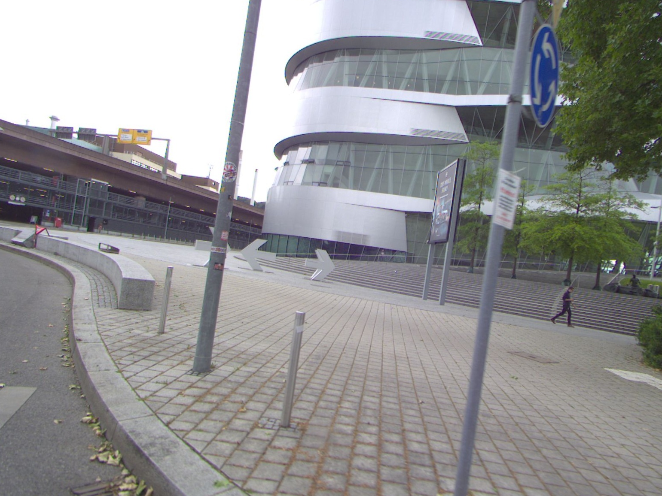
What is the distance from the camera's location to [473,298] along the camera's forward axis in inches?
966

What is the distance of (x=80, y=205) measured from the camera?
6518cm

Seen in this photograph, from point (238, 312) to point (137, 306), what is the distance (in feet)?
6.72

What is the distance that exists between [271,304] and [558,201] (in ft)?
99.0

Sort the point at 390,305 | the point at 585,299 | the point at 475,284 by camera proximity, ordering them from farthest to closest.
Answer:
1. the point at 475,284
2. the point at 585,299
3. the point at 390,305

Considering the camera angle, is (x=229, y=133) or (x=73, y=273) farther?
(x=73, y=273)

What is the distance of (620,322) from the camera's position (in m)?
20.7

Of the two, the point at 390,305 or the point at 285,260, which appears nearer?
the point at 390,305

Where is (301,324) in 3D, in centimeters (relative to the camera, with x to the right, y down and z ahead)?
(-57, 146, 846)

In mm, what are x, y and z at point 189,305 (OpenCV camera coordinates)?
(-2891, 1142, 8894)

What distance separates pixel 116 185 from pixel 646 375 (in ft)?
269

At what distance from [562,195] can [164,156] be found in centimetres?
7008

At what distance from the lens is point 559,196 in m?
31.8

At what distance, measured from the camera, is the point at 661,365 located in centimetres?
881

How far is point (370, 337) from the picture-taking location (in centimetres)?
795

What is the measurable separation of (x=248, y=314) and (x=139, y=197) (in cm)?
8133

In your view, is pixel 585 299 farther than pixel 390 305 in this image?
Yes

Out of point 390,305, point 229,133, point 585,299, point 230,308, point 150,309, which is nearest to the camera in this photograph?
point 229,133

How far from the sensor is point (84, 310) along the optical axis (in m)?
7.00

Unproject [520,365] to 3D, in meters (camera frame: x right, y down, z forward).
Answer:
(3.37, 2.02, 7.29)

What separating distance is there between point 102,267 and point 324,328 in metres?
6.81

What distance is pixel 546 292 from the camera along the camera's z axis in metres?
27.5

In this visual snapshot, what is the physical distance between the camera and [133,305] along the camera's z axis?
7314mm
